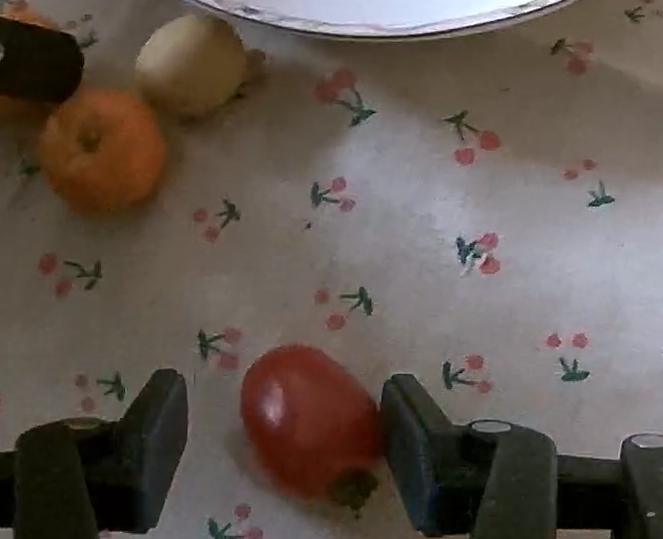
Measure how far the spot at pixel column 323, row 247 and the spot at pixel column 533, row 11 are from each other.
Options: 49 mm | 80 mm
80 mm
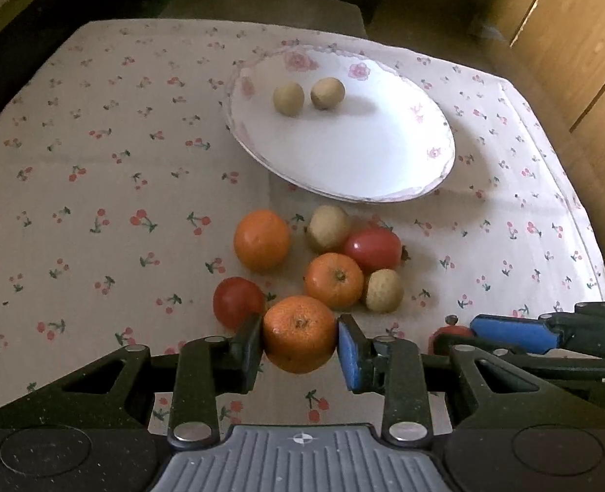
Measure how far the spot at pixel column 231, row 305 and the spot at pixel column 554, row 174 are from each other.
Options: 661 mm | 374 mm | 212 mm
374 mm
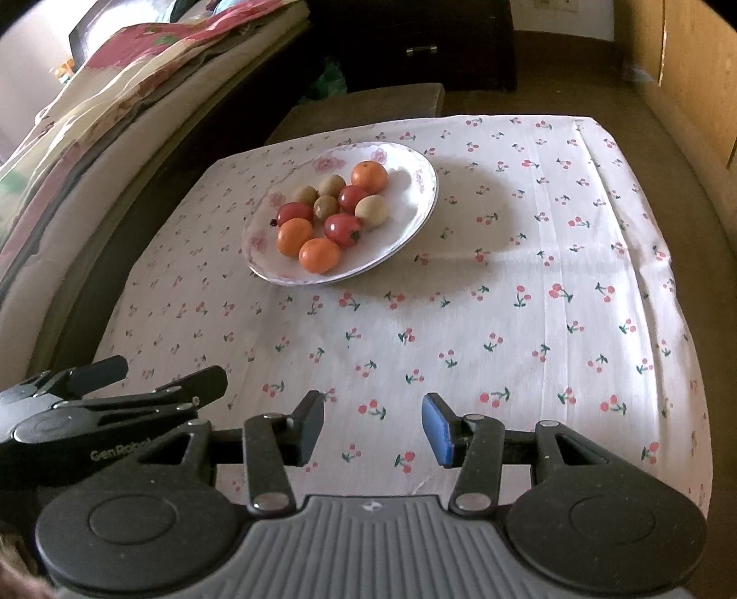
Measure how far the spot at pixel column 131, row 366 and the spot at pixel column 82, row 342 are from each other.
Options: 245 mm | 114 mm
114 mm
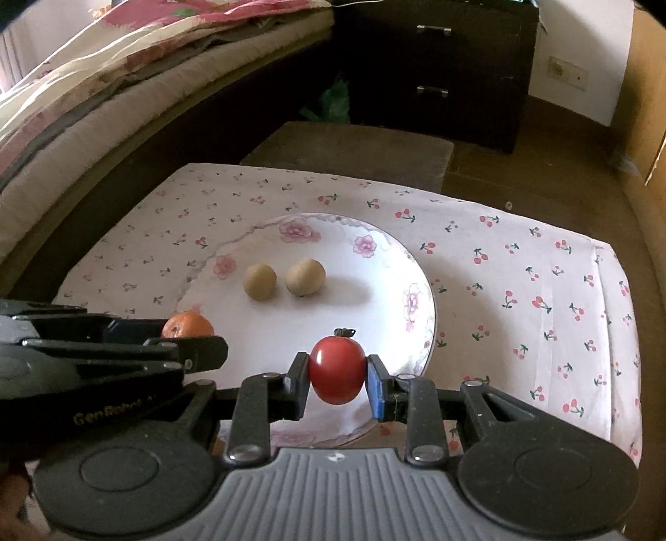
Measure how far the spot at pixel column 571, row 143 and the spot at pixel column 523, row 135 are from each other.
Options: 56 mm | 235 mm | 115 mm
235 mm
